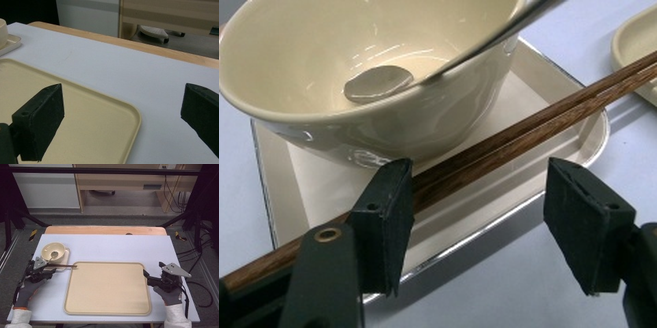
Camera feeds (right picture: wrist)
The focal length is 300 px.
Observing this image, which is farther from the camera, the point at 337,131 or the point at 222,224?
the point at 222,224

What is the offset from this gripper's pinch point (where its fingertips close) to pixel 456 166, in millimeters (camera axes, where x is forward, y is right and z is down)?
(-12, -8, -6)

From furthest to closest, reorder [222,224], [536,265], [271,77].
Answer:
[222,224] > [271,77] > [536,265]

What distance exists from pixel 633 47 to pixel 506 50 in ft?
0.347

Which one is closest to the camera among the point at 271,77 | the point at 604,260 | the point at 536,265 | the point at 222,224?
the point at 604,260

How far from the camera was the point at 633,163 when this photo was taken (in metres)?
0.127

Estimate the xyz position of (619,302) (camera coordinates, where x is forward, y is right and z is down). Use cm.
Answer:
(10.1, 6.4, 4.9)

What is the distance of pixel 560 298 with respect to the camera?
0.347ft

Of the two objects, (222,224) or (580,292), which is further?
(222,224)

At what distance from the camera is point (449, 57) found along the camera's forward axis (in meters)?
0.169

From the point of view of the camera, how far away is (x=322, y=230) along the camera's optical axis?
0.214 ft

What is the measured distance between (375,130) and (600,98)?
0.290ft

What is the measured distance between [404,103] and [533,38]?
0.138 meters

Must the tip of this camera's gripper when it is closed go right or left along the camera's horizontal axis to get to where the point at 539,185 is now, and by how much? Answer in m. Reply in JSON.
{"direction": "right", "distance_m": 0.030}

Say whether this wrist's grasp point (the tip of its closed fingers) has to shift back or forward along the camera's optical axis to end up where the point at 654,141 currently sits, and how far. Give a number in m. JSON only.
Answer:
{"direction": "forward", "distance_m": 0.019}

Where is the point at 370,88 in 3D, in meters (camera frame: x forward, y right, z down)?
(0.158, -0.036, -0.040)

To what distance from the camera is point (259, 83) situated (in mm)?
124

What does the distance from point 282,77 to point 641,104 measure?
0.570 feet

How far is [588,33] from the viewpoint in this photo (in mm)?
177

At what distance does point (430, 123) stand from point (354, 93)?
75mm

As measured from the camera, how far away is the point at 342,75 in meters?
0.168

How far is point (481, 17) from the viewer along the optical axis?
140mm

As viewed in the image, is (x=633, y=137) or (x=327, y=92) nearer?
(x=633, y=137)

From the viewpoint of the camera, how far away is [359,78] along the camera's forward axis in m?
0.166

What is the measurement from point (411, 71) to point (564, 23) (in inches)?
4.09

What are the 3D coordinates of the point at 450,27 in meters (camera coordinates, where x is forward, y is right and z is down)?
(0.160, 0.007, -0.074)

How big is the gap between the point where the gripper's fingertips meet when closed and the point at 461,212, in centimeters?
2.4
